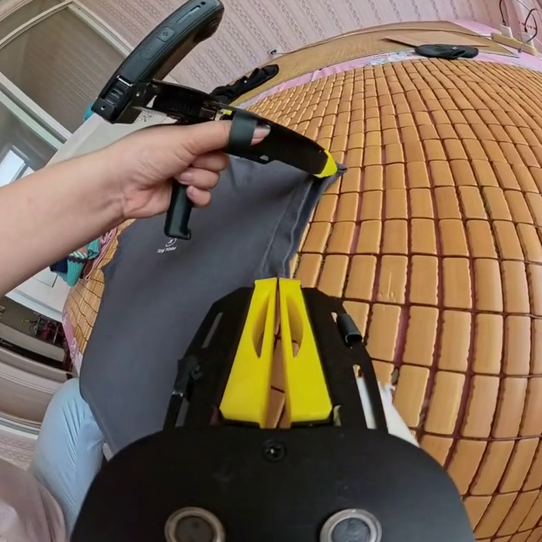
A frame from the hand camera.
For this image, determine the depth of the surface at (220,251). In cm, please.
I'd say 25.0 cm.
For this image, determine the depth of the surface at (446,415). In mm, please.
It's about 80 mm away.
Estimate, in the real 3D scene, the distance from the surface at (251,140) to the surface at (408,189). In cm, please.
It's about 14.0 cm.
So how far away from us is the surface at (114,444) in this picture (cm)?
I'd estimate 20.4 cm.
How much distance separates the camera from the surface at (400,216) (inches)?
Somewhere near 6.2 in.
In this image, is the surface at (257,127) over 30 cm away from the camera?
No
